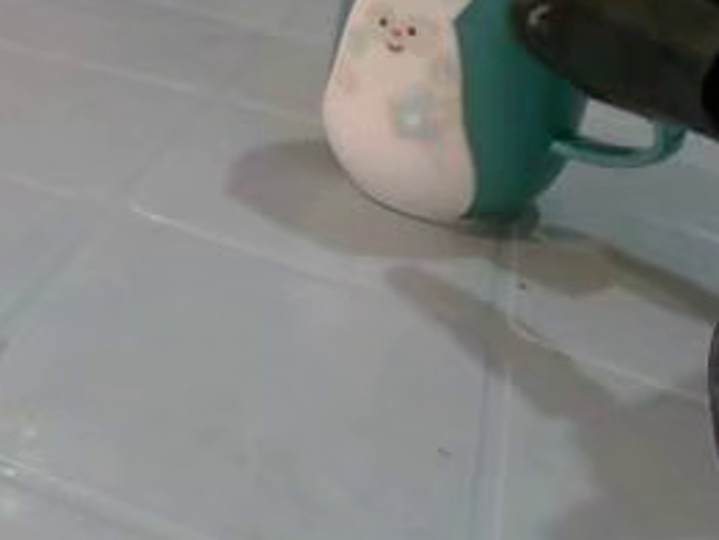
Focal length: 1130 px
> Depth reading at pixel x=318, y=304?
about 29.2 centimetres
> From the viewpoint of this shot, is pixel x=384, y=243 under 14 centimetres away? Answer yes or no.
no
> How far from pixel x=141, y=323 is pixel x=544, y=252?
about 13.5 centimetres
> How far is pixel x=588, y=158 from where the picture was taken?
about 33.5 centimetres
> Which is nearest the camera out of pixel x=334, y=387 and pixel x=544, y=252?
pixel x=334, y=387
